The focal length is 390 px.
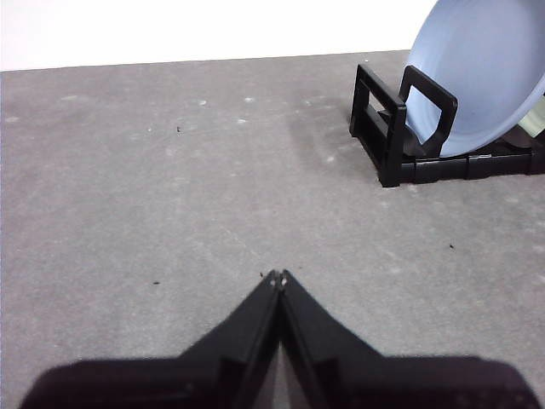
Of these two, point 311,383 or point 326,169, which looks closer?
point 311,383

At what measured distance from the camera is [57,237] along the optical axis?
0.983 feet

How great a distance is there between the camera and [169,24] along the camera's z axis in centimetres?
64.8

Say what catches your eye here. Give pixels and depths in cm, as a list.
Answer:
- blue plate (485, 77): 36.2 cm

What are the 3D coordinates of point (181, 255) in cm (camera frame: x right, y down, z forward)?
(-7.1, 3.7, 28.4)

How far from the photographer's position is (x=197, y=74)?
24.25 inches

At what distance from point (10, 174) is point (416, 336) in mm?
385

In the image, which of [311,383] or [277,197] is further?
[277,197]

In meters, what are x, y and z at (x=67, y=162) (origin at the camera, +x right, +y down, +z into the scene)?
(-0.213, -0.043, 0.392)

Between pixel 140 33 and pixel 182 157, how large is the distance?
1.199 feet

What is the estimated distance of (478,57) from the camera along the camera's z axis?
14.84 inches

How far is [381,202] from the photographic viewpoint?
13.27 inches

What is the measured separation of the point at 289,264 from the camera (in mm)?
277

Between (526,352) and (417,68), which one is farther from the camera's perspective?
(417,68)

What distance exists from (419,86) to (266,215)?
0.208m

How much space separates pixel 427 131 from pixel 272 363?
13.79 inches

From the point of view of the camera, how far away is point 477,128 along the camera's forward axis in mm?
347

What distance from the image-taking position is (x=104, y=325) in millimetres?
235
